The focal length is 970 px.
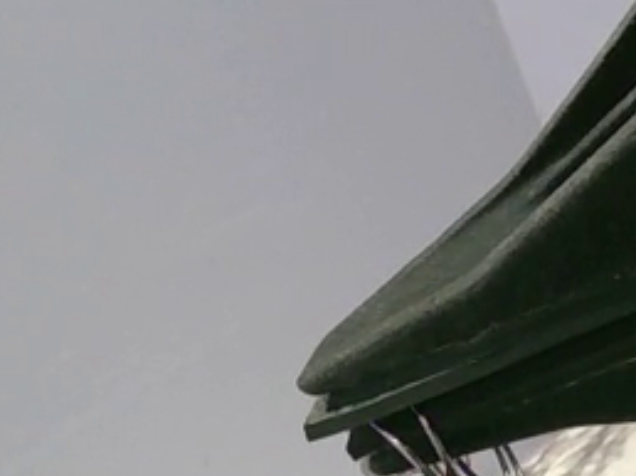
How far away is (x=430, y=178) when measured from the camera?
771 millimetres

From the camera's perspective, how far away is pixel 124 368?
0.661 m

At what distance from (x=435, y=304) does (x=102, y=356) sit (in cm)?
56.3

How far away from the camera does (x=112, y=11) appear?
0.666 meters

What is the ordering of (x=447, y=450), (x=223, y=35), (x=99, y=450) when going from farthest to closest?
(x=223, y=35) > (x=99, y=450) > (x=447, y=450)

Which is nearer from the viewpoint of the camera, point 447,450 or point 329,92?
point 447,450

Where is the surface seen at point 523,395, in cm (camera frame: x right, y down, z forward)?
(2.5, 1.9, 11.7)

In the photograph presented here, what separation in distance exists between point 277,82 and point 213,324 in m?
0.174

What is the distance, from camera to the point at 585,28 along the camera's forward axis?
0.734 meters

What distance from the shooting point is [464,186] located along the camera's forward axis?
0.786m

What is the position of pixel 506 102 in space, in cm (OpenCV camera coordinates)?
(15.6, -11.1, 80.7)

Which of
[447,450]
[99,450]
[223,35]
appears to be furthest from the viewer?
[223,35]

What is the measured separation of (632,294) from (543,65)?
71.3 centimetres

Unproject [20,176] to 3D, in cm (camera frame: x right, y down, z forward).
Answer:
(-17.5, -3.4, 63.7)

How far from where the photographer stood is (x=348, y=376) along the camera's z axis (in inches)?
4.90

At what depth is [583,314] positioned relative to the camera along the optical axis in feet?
0.356

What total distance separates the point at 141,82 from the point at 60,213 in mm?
99

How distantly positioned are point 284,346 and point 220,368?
50 millimetres

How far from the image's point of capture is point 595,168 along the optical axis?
10.2 centimetres

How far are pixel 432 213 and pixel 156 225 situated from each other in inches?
8.56

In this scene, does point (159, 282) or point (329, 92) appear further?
point (329, 92)

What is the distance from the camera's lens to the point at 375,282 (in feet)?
2.449

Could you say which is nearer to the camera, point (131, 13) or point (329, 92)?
point (131, 13)
